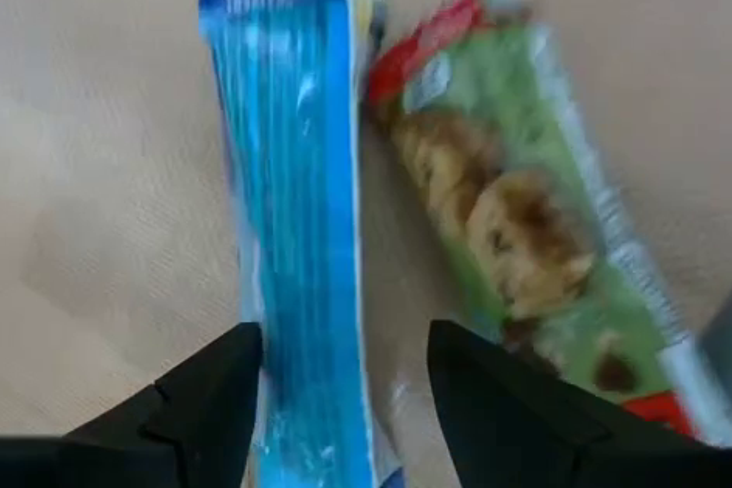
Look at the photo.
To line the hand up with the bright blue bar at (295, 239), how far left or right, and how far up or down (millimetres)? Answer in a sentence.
Jog 11 mm left and 25 mm up.
